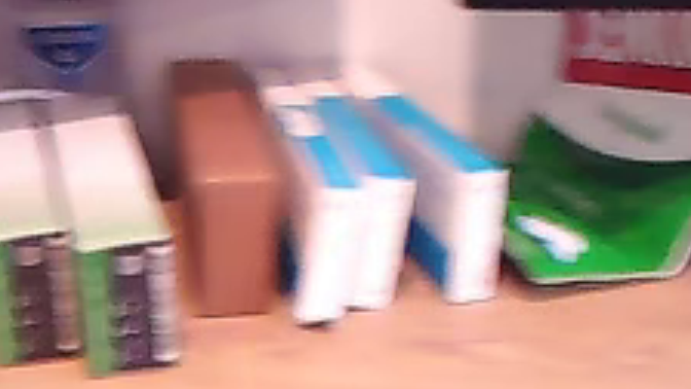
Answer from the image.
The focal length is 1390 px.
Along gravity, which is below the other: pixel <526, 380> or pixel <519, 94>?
pixel <526, 380>
